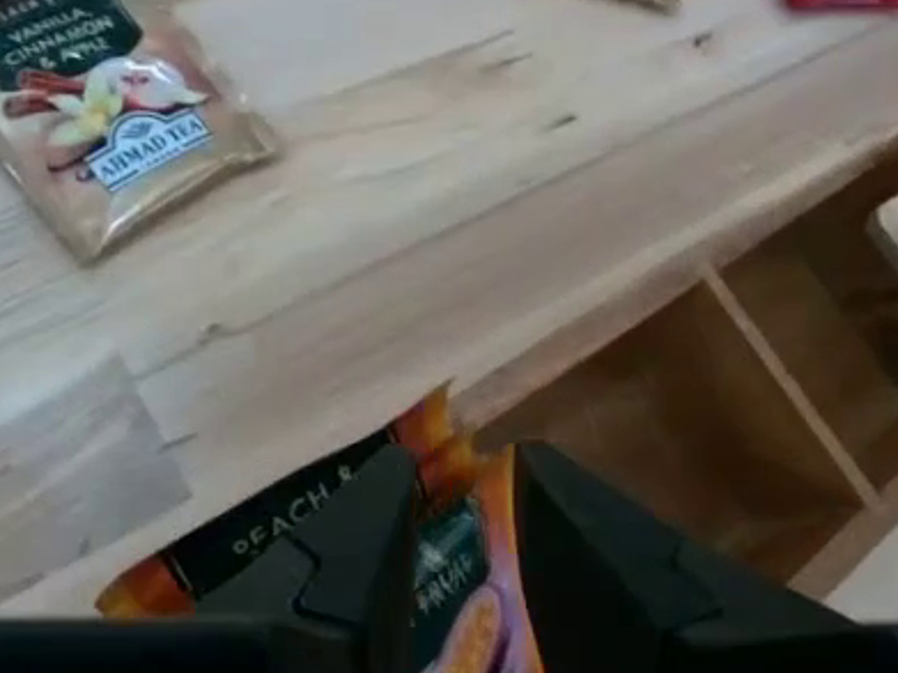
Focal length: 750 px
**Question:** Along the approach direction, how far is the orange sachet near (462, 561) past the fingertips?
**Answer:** 1 cm.

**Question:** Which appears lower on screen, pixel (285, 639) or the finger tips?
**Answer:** Pixel (285, 639).

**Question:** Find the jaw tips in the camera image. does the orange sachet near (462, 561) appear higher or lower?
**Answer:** Lower.

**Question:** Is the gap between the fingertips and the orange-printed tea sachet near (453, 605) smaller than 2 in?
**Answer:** Yes.

